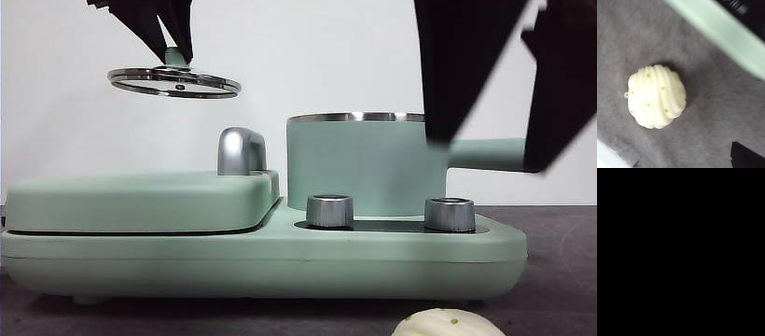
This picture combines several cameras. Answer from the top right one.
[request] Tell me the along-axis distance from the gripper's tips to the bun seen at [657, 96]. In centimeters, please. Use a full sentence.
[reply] The forward distance from the fingertips along the gripper's axis to the bun seen at [657, 96] is 7.9cm.
